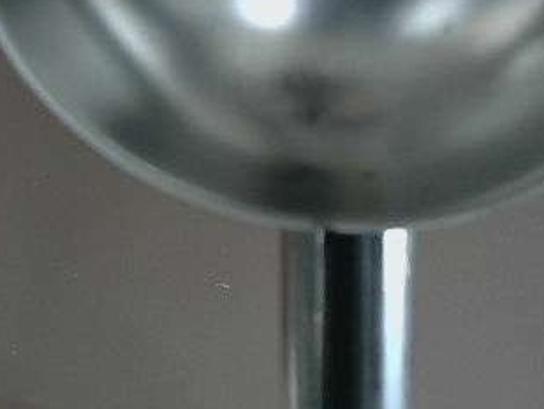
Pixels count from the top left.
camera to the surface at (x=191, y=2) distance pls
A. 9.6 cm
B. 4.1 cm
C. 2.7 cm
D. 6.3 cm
A

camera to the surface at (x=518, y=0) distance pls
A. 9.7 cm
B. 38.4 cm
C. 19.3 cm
A

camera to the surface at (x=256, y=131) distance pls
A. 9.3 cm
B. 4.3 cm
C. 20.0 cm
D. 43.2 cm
A

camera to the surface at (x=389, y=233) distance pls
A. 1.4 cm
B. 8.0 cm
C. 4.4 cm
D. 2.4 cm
B

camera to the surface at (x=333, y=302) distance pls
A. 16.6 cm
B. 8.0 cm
B

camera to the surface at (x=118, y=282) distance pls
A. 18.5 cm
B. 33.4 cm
B

